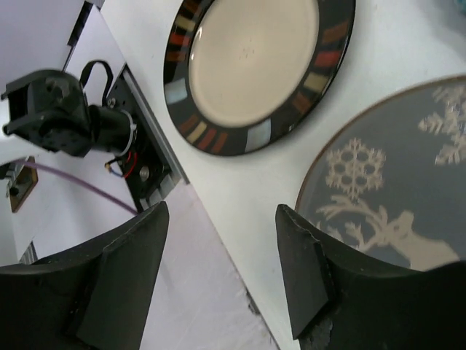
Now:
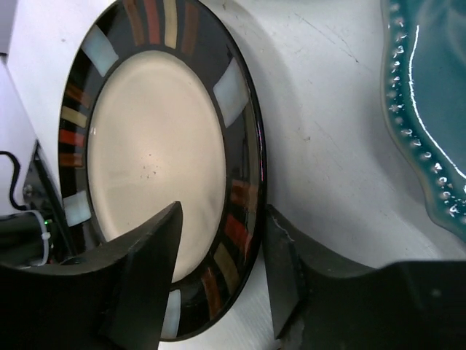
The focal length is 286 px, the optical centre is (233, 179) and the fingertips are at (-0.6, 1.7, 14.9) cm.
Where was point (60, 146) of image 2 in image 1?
[168, 46]
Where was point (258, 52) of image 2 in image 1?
out of view
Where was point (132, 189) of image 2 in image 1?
[227, 68]
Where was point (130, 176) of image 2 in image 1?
[231, 60]
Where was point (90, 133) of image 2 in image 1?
[197, 33]
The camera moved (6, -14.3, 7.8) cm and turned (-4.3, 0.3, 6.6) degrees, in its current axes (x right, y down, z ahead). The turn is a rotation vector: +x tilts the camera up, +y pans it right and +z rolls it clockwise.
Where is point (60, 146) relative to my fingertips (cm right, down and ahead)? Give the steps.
In image 1: (168, 46)
Lens distortion: small
Without the rotation = (168, 46) rotated by (4.3, -0.3, -6.6) degrees = (147, 28)
Parallax in y = 28 − 146 = -118 px
Pixels from centre = 28 − 179 = -151 px
Depth = (focal length × move down − pixels from centre × move ahead) / parallax = (286 × (-14.3) − (-151) × 7.8) / (-118) = (-4089.8 − (-1177.8)) / (-118) = -2912 / (-118) = 24.7 cm
Right of the camera ≈ -15.1 cm
Down from the camera ≈ -2.9 cm
Offset = (right, down, depth) − fingertips = (-15.1, -2.9, 24.7) − (-0.6, 1.7, 14.9) = (-14.5, -4.6, 9.8) cm
Would closing now pinch that exact spot? no
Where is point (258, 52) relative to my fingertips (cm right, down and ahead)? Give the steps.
In image 1: out of view, so can't triangulate
Estimated depth ≈ 15.0 cm
Right of the camera = (x − centre x) × depth / focal length = (258 − 233) × 15.0 / 286 = 1.3 cm
Down from the camera = (y − centre y) × depth / focal length = (52 − 179) × 15.0 / 286 = -6.7 cm
Offset = (right, down, depth) − fingertips = (1.3, -6.7, 15.0) − (-0.6, 1.7, 14.9) = (1.9, -8.4, 0.1) cm
Would closing now pinch that exact spot? no
